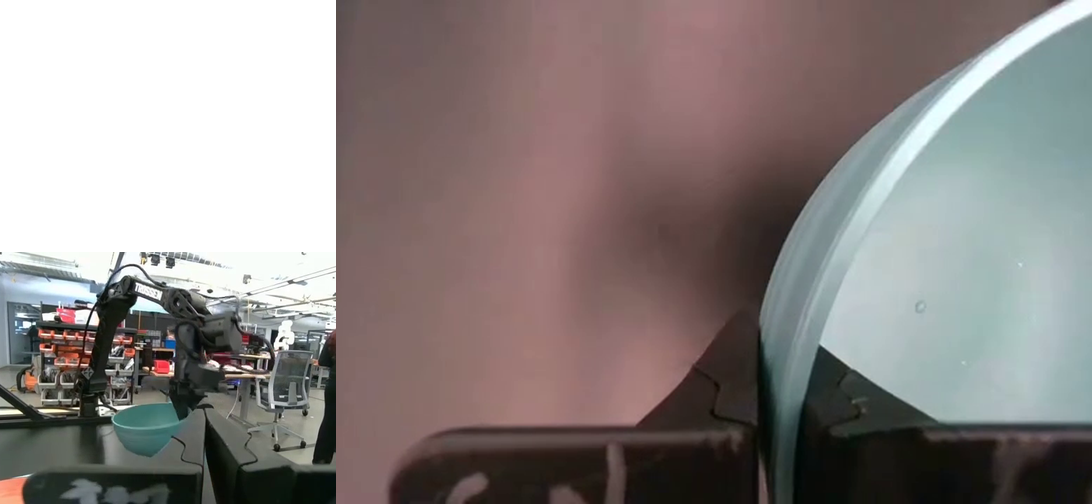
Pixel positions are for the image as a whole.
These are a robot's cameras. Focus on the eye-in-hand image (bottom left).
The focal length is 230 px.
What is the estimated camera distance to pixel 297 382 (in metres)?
2.266

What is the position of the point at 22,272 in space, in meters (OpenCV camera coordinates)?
(-2.782, -2.024, 4.447)

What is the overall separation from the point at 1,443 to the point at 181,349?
0.476 meters

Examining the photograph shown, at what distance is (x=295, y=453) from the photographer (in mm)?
2081

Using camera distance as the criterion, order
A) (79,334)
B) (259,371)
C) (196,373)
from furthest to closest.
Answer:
(259,371) → (79,334) → (196,373)

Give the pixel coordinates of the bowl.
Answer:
[148, 426]

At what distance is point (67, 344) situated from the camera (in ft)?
6.430

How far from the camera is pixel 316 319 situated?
4.891 meters

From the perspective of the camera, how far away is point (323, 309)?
4787 millimetres

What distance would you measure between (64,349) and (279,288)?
14.722 ft

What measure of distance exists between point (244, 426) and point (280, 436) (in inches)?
16.39

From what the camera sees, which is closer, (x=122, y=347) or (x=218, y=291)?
(x=122, y=347)

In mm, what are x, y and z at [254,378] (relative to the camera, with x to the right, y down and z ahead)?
(1048, 5, 2655)

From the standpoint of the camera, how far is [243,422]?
2.717m

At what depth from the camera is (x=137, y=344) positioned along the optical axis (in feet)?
7.846

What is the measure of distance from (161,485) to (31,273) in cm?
556.9

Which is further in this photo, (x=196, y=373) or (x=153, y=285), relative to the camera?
(x=153, y=285)

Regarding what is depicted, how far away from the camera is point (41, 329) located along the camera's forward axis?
1.925m
